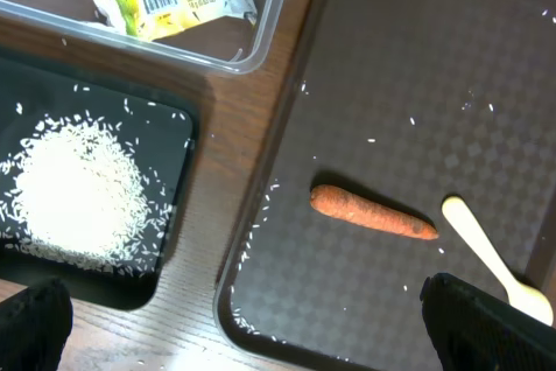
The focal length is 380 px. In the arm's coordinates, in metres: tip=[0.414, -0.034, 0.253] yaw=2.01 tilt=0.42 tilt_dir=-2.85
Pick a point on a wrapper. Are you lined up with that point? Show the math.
Wrapper: pixel (184, 4)
Spot straight below the gripper: (223, 186)
Offset right in the image: about -0.033 m
Offset up in the image: about 0.147 m
Image right, in the arm's axes = (cos(yaw), sin(yaw)) = (cos(2.01), sin(2.01)) = (-0.425, 0.905)
Image up, in the arm's axes = (-sin(yaw), cos(yaw)) = (-0.905, -0.425)
Move = offset right * image right + offset up * image up = -0.033 * (-0.425, 0.905) + 0.147 * (-0.905, -0.425) = (-0.119, -0.092) m
Goal = tip + move = (0.414, -0.034) + (-0.119, -0.092) = (0.295, -0.126) m
Distance to move = sqrt((-0.119)^2 + (-0.092)^2) = 0.150 m
Lined up (within 0.02 m)? 0.150 >= 0.02, so no
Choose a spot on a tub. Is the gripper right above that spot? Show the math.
Tub: pixel (265, 21)
Spot straight below the gripper: (223, 186)
Offset right in the image: about 0.036 m
Offset up in the image: about 0.151 m
Image right, in the arm's axes = (cos(yaw), sin(yaw)) = (cos(2.01), sin(2.01)) = (-0.425, 0.905)
Image up, in the arm's axes = (-sin(yaw), cos(yaw)) = (-0.905, -0.425)
Move = offset right * image right + offset up * image up = 0.036 * (-0.425, 0.905) + 0.151 * (-0.905, -0.425) = (-0.152, -0.032) m
Goal = tip + move = (0.414, -0.034) + (-0.152, -0.032) = (0.262, -0.066) m
Distance to move = sqrt((-0.152)^2 + (-0.032)^2) = 0.155 m
Lined up (within 0.02 m)? 0.155 >= 0.02, so no
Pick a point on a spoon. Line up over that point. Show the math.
Spoon: pixel (492, 259)
Spot straight below the gripper: (223, 186)
Offset right in the image: about 0.257 m
Offset up in the image: about -0.067 m
Image right, in the arm's axes = (cos(yaw), sin(yaw)) = (cos(2.01), sin(2.01)) = (-0.425, 0.905)
Image up, in the arm's axes = (-sin(yaw), cos(yaw)) = (-0.905, -0.425)
Move = offset right * image right + offset up * image up = 0.257 * (-0.425, 0.905) + (-0.067) * (-0.905, -0.425) = (-0.049, 0.261) m
Goal = tip + move = (0.414, -0.034) + (-0.049, 0.261) = (0.365, 0.227) m
Distance to move = sqrt((-0.049)^2 + 0.261^2) = 0.266 m
Lined up before the move (within 0.02 m)? 0.266 >= 0.02, so no
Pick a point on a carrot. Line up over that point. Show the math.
Carrot: pixel (372, 214)
Spot straight below the gripper: (223, 186)
Offset right in the image: about 0.134 m
Offset up in the image: about -0.021 m
Image right, in the arm's axes = (cos(yaw), sin(yaw)) = (cos(2.01), sin(2.01)) = (-0.425, 0.905)
Image up, in the arm's axes = (-sin(yaw), cos(yaw)) = (-0.905, -0.425)
Move = offset right * image right + offset up * image up = 0.134 * (-0.425, 0.905) + (-0.021) * (-0.905, -0.425) = (-0.038, 0.130) m
Goal = tip + move = (0.414, -0.034) + (-0.038, 0.130) = (0.376, 0.096) m
Distance to move = sqrt((-0.038)^2 + 0.130^2) = 0.135 m
Lined up before the move (within 0.02 m)? 0.135 >= 0.02, so no
